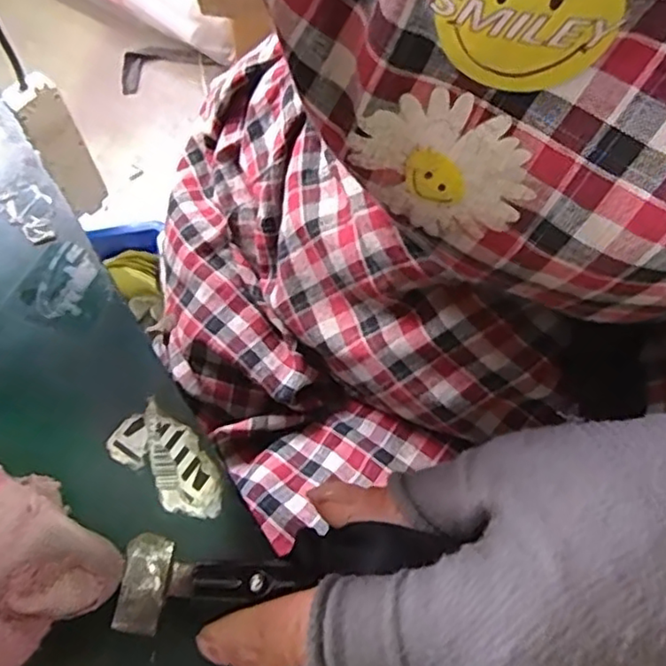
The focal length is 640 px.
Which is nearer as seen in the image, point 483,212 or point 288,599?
point 288,599

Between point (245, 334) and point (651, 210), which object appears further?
point (245, 334)

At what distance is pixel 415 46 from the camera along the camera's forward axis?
0.492 ft

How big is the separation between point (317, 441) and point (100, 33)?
127.4cm

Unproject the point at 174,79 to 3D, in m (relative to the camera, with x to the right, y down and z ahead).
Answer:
(-0.313, -0.503, 1.260)

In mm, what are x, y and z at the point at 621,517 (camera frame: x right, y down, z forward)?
(63, 40, 138)

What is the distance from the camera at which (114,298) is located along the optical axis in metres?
0.23

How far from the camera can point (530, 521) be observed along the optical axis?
14.3cm

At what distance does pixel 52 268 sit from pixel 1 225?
3.0 centimetres

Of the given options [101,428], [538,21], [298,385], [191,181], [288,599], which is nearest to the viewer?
[538,21]

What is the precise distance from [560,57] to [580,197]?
0.04m

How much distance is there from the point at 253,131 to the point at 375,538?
0.821ft

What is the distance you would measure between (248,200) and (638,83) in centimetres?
26.0

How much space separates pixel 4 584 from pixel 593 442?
14.7cm

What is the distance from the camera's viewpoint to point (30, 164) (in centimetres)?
25.2

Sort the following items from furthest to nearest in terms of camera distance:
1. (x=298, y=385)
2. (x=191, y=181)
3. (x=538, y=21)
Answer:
(x=191, y=181) → (x=298, y=385) → (x=538, y=21)

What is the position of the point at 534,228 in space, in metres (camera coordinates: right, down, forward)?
(0.055, -0.029, 0.175)

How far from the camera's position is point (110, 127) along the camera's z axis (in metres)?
1.22

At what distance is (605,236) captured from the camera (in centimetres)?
16.3

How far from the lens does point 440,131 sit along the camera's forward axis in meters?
0.17

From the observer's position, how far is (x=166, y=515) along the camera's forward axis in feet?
0.64

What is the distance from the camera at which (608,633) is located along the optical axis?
0.13m
